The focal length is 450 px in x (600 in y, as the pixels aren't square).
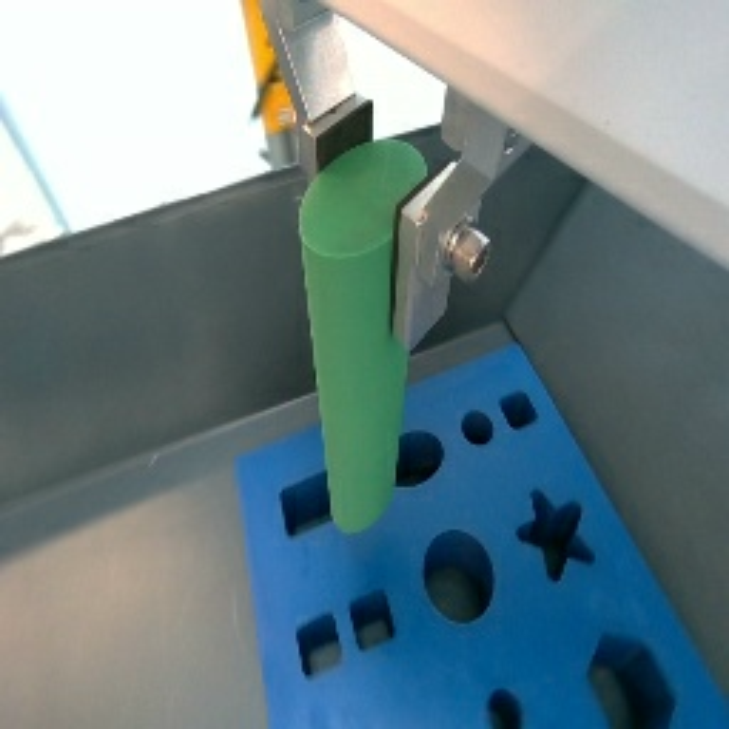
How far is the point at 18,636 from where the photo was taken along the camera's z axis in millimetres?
317

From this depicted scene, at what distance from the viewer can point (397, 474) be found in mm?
341

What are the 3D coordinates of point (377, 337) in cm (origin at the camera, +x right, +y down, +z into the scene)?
(0.7, -0.6, 14.3)

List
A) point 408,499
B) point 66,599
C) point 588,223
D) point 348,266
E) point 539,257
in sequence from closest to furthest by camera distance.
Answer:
1. point 348,266
2. point 408,499
3. point 66,599
4. point 588,223
5. point 539,257

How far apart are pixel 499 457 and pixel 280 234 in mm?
201

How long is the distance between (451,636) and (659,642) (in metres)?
0.114

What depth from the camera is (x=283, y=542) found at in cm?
28.7

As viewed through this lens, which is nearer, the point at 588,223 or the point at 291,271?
the point at 291,271

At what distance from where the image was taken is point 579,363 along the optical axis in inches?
14.40

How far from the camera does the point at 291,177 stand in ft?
1.065

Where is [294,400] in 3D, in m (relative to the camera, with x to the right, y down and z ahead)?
(-0.055, 0.024, 0.401)

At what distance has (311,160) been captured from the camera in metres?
0.133

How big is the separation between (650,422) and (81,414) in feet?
1.418

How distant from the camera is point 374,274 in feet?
0.404

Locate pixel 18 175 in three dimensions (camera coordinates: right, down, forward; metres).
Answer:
(-0.241, -0.101, 0.314)

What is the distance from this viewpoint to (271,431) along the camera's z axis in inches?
15.26

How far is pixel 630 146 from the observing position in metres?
0.062

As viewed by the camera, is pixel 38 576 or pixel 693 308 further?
pixel 38 576

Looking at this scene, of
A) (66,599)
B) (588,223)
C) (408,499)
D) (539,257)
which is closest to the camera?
(408,499)

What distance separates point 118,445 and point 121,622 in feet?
0.354

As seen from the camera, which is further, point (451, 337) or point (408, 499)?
point (451, 337)

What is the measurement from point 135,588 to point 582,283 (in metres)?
0.401

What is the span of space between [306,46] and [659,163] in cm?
9.3
